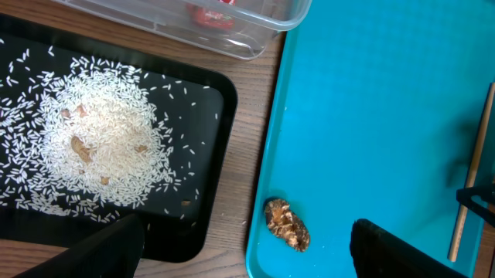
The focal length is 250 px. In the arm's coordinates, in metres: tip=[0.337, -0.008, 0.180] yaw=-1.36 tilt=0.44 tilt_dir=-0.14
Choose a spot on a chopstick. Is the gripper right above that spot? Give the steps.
Chopstick: pixel (462, 213)
Going straight down, the gripper lands at: (220, 164)
Offset right in the image ≈ 0.321 m
Offset up in the image ≈ -0.070 m
Image right, in the arm's axes = (cos(yaw), sin(yaw)) = (cos(-1.36), sin(-1.36)) = (0.209, -0.978)
Image up, in the arm's axes = (-sin(yaw), cos(yaw)) = (0.978, 0.209)
Move = offset right * image right + offset up * image up = 0.321 * (0.209, -0.978) + (-0.070) * (0.978, 0.209) = (-0.001, -0.329) m
Target = tip + move = (0.337, -0.008) + (-0.001, -0.329) = (0.336, -0.337) m
Length of the move = sqrt((-0.001)^2 + (-0.329)^2) = 0.329 m
Lined up (within 0.02 m)? 0.329 >= 0.02, so no
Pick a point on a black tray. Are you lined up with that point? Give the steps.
Black tray: pixel (175, 236)
Going straight down, the gripper lands at: (220, 164)
Offset right in the image ≈ -0.047 m
Offset up in the image ≈ -0.080 m
Image right, in the arm's axes = (cos(yaw), sin(yaw)) = (cos(-1.36), sin(-1.36)) = (0.209, -0.978)
Image up, in the arm's axes = (-sin(yaw), cos(yaw)) = (0.978, 0.209)
Move = offset right * image right + offset up * image up = -0.047 * (0.209, -0.978) + (-0.080) * (0.978, 0.209) = (-0.088, 0.029) m
Target = tip + move = (0.337, -0.008) + (-0.088, 0.029) = (0.249, 0.021) m
Length of the move = sqrt((-0.088)^2 + 0.029^2) = 0.093 m
Lined up (within 0.02 m)? 0.093 >= 0.02, so no
